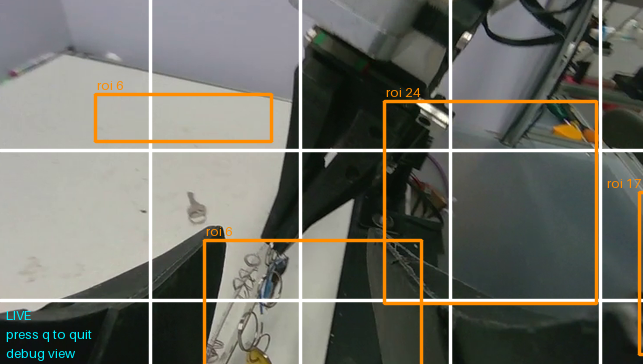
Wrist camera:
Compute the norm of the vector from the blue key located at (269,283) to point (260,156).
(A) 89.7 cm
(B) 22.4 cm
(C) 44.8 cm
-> C
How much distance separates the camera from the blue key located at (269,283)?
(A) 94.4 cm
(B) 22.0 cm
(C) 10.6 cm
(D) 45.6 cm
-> B
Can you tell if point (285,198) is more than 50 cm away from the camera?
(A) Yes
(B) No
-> B
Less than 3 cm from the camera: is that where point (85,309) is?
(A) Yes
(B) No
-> B
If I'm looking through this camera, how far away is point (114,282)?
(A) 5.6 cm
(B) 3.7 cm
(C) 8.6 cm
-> C
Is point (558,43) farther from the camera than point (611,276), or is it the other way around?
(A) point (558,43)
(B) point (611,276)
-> A
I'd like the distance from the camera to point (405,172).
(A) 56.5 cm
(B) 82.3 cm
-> A
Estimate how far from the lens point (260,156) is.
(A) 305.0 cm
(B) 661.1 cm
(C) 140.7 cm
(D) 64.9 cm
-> D
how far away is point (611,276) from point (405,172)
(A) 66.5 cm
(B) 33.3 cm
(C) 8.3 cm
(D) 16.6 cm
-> B
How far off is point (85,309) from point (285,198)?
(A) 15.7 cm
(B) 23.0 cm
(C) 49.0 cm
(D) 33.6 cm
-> A
